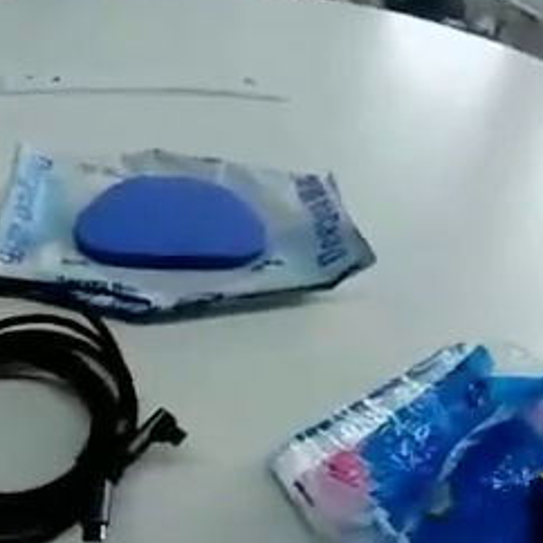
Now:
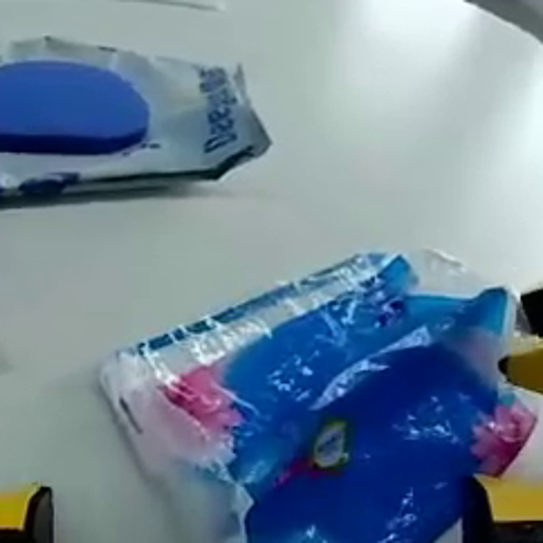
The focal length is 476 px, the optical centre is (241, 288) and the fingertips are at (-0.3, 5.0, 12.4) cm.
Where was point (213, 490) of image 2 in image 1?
[376, 541]
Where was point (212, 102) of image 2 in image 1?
[316, 215]
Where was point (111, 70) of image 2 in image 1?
[220, 183]
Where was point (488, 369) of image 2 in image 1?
out of view
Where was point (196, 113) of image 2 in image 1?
[305, 226]
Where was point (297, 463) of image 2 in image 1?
[423, 516]
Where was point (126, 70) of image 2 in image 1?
[234, 183]
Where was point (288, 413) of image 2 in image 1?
[421, 485]
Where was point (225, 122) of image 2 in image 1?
[333, 237]
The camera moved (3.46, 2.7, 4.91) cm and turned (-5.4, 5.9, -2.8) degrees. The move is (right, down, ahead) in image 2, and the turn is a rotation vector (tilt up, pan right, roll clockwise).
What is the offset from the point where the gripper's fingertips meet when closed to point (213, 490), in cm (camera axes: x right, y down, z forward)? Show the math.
Same point in image 1: (376, 541)
Lens distortion: too large to triangulate
Depth by eye ≈ 11.3 cm
Right of the camera ≈ -0.7 cm
Down from the camera ≈ 5.1 cm
Offset = (right, down, depth) - fingertips = (-0.7, 5.1, 11.3) - (-0.3, 5.0, 12.4) = (-0.4, 0.1, -1.1) cm
Between the fingers? yes
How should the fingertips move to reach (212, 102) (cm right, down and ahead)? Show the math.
Same point in image 1: (316, 215)
Lens distortion: too large to triangulate
Depth by eye ≈ 23.6 cm
Right of the camera ≈ -1.6 cm
Down from the camera ≈ -9.8 cm
Offset = (right, down, depth) - fingertips = (-1.6, -9.8, 23.6) - (-0.3, 5.0, 12.4) = (-1.3, -14.8, 11.2) cm
Between the fingers? no
